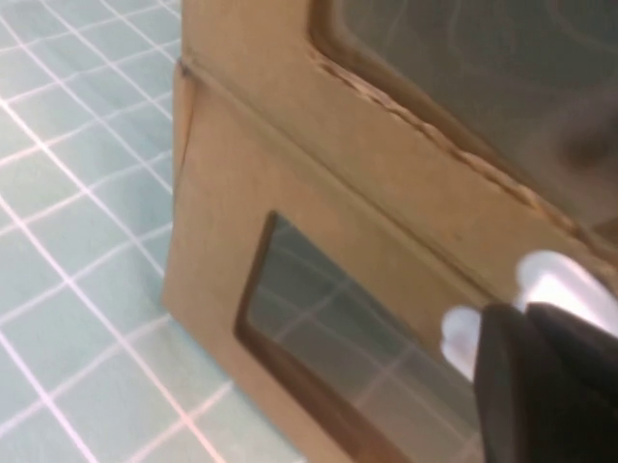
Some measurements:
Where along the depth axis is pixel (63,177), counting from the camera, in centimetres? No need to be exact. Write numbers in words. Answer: thirty-four centimetres
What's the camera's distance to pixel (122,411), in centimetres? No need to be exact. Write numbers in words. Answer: twenty-six centimetres
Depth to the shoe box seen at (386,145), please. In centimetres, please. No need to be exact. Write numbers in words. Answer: fifteen centimetres
